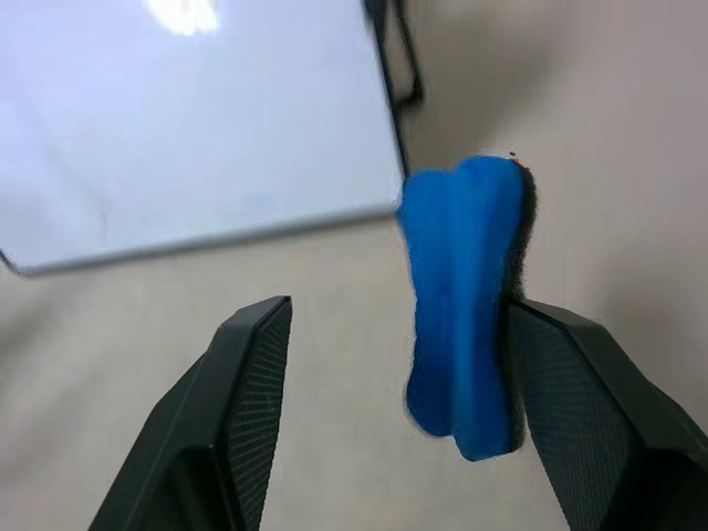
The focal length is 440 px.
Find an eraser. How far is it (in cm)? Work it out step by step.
Pixel: (459, 304)
Edges: (467, 158), (467, 459)
Span in pixels = 459 - 158 = 301 px
Actual span: about 6.8 cm
Distance from the camera = focal length * actual span / span in pixels = 440 * 6.8 / 301 = 9.9 cm
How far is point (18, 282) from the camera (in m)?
0.293
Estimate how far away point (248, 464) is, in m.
0.067
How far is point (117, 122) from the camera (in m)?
0.231
